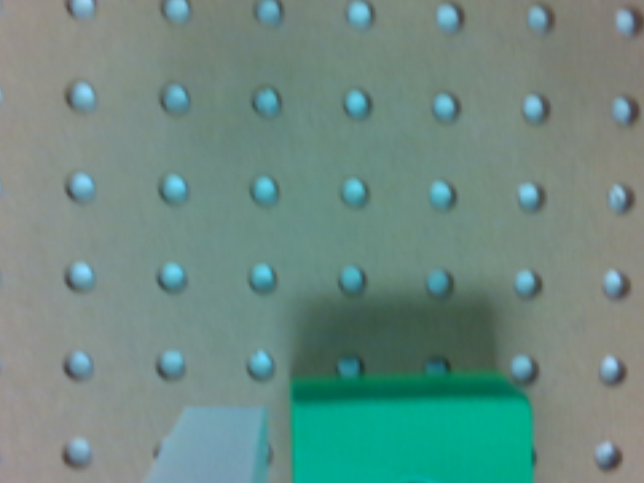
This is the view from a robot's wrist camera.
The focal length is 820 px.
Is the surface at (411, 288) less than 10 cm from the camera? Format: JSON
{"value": false}
